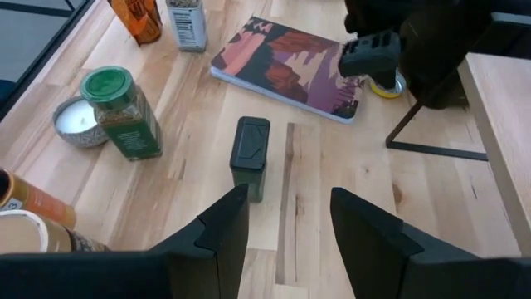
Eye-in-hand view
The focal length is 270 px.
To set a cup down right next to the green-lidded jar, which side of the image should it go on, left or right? left
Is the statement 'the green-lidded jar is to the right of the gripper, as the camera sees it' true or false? false
